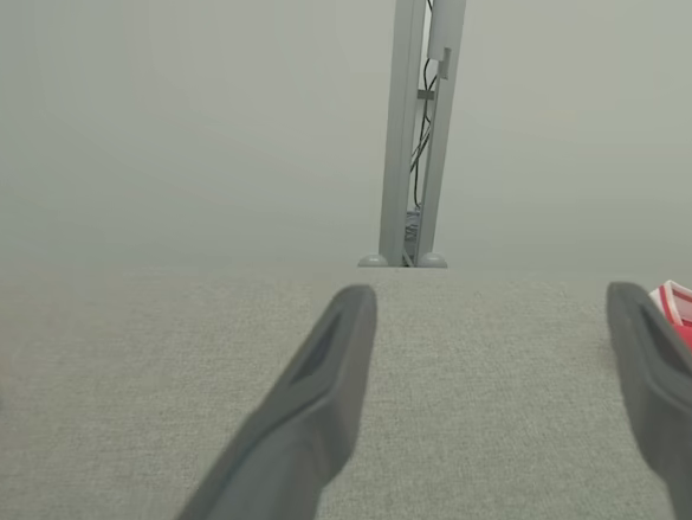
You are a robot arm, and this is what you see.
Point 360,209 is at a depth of 0.73 metres.
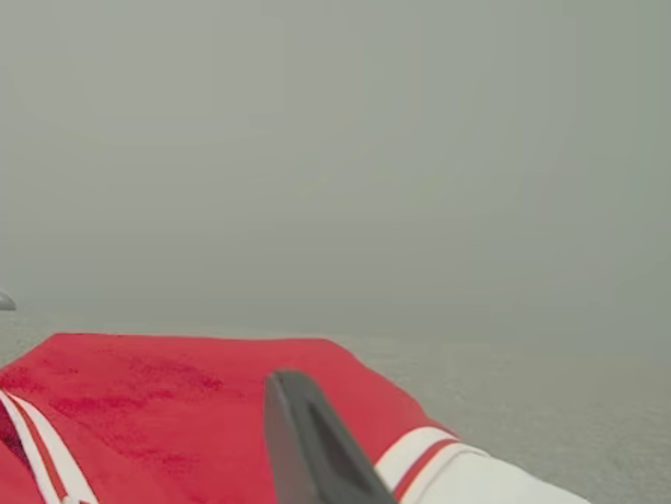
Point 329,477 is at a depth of 0.08 metres.
